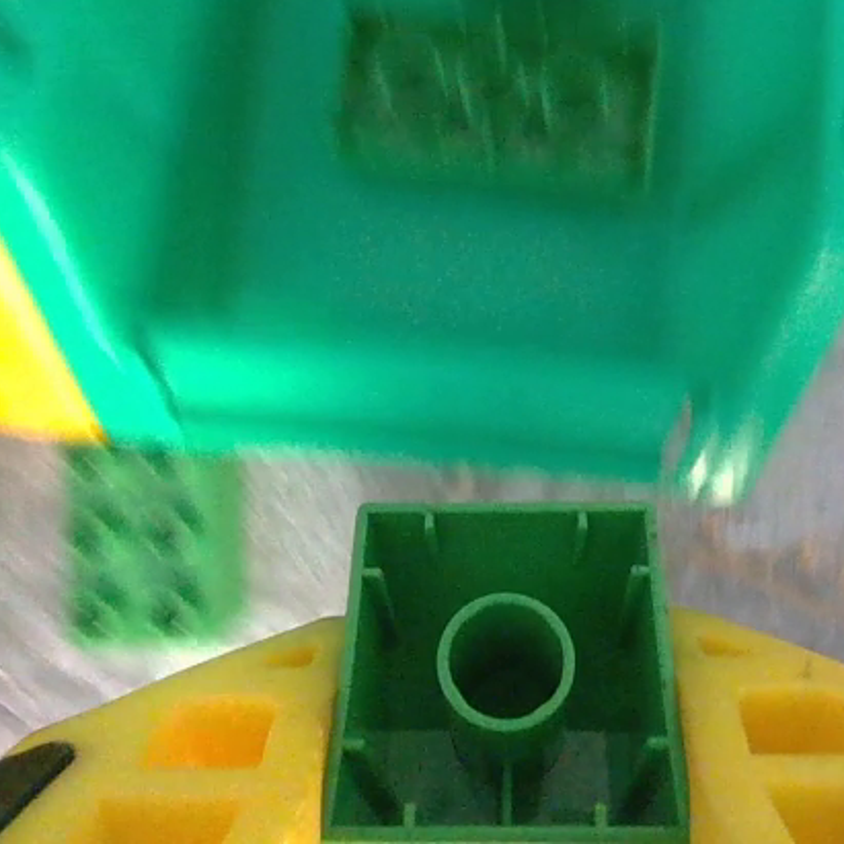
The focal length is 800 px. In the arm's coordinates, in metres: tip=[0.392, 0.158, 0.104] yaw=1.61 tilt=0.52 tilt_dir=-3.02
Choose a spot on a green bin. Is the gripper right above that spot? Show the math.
Green bin: pixel (245, 272)
Going straight down, the gripper lands at: (505, 655)
Error right in the picture ≈ -0.060 m
Error up in the picture ≈ 0.060 m
Picture right, in the arm's axes = (cos(yaw), sin(yaw)) = (cos(1.61), sin(1.61)) = (-0.039, 0.999)
Picture up, in the arm's axes = (-sin(yaw), cos(yaw)) = (-0.999, -0.039)
Move = error right × picture right + error up × picture up = -0.060 × (-0.039, 0.999) + 0.060 × (-0.999, -0.039) = (-0.058, -0.062) m
New position = tip + move = (0.392, 0.158) + (-0.058, -0.062) = (0.334, 0.096) m
Length of the move = √((-0.058)² + (-0.062)²) = 0.085 m
Lined up (within 0.02 m)? 0.085 ≥ 0.02, so no
